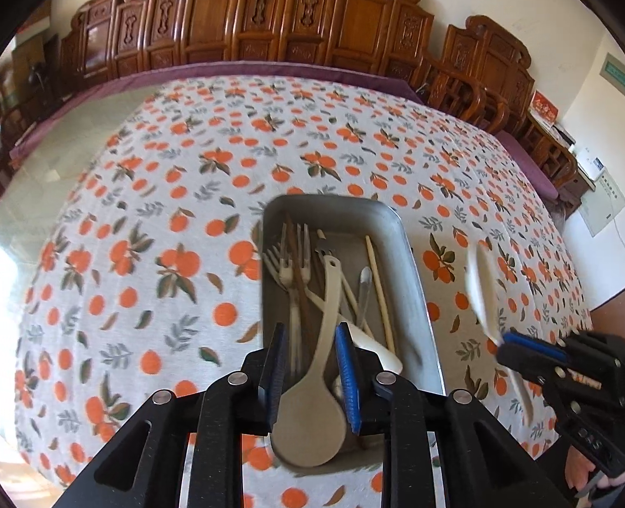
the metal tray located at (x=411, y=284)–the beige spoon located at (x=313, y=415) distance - 5 inches
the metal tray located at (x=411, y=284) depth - 8 inches
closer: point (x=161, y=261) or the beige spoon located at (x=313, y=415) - the beige spoon located at (x=313, y=415)
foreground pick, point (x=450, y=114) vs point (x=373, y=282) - point (x=373, y=282)
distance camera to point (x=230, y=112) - 15 inches
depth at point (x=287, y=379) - 7 inches
